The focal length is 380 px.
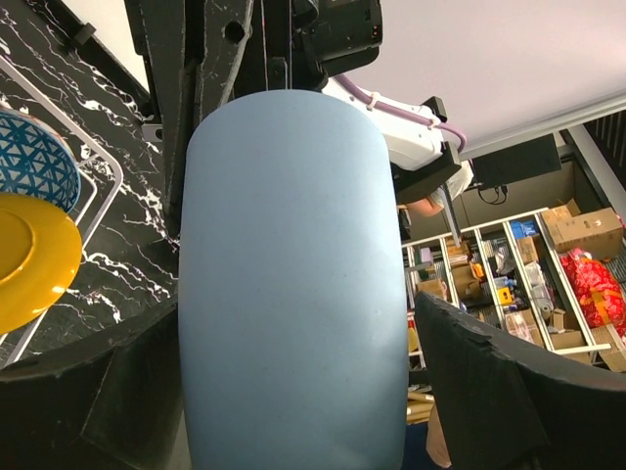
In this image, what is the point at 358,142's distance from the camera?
12.2 centimetres

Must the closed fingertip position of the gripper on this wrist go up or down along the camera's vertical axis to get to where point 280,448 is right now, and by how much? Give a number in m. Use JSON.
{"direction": "down", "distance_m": 0.029}

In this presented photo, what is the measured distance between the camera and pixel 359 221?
10.9 cm

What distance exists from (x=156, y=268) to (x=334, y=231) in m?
0.529

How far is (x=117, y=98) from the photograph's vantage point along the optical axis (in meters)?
0.590

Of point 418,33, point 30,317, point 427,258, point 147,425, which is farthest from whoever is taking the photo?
point 427,258

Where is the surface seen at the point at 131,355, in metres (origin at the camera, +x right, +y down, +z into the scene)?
(-0.038, 0.025, 0.079)

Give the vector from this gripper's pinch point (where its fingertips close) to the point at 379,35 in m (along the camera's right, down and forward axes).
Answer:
(0.043, -0.149, 0.093)

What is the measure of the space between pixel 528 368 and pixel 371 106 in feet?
1.144

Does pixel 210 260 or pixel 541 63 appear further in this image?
pixel 541 63

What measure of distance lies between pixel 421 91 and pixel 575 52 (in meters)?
0.304

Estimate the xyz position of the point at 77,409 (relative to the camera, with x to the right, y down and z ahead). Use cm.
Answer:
(-3.8, 2.7, 6.0)

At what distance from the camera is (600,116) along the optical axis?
0.861 metres

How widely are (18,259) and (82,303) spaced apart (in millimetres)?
165

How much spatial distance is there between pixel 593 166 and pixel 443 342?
245.70 inches

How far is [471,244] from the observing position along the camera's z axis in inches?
210.33

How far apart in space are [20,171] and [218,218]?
35.7 centimetres

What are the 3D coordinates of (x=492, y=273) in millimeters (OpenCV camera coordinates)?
(2319, 457, 4940)

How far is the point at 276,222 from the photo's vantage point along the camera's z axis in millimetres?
100

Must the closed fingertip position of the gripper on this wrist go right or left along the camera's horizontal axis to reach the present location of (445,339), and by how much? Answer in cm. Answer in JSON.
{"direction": "right", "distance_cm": 3.6}

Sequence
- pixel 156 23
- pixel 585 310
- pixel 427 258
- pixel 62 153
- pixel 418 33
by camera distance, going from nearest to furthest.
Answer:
pixel 156 23 → pixel 62 153 → pixel 418 33 → pixel 585 310 → pixel 427 258

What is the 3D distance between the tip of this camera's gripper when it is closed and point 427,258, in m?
5.598

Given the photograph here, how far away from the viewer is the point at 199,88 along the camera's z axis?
0.486 ft

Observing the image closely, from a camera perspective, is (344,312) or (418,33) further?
(418,33)

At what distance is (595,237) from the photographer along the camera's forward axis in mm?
4510

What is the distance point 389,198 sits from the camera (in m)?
0.127

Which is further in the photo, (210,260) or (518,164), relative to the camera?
(518,164)
